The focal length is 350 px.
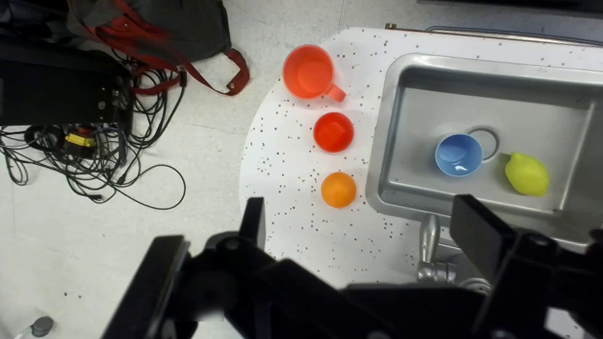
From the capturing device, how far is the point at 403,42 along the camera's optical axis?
0.383 meters

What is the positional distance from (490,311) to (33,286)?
1.886m

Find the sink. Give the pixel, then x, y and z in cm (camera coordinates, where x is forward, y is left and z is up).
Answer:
(384, 141), at (40.4, -9.8, 3.3)

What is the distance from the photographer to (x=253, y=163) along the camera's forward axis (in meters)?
0.464

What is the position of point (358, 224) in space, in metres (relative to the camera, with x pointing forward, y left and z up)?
(0.434, -0.072, -0.068)

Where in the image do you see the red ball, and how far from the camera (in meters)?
(333, 132), 0.394 meters

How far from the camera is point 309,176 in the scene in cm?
44.3

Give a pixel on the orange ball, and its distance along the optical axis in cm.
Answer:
(338, 189), 39.4 cm

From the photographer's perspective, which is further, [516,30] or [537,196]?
[516,30]

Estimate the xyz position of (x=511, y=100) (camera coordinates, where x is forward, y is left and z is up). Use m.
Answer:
(0.413, -0.251, 0.084)

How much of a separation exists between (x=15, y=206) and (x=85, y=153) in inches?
19.47

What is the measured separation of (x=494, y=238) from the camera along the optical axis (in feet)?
0.420

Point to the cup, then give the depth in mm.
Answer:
[308, 72], 385 mm

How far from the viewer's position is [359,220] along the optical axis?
0.433 metres

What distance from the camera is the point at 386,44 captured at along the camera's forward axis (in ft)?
1.280

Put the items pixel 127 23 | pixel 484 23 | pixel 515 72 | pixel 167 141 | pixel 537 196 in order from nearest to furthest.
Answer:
pixel 515 72
pixel 537 196
pixel 127 23
pixel 484 23
pixel 167 141

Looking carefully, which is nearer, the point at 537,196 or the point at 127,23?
the point at 537,196

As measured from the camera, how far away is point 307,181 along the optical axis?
0.444 meters

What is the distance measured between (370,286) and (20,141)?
166.8 centimetres

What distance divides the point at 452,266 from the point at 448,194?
0.414ft

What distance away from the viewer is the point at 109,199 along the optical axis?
1289mm
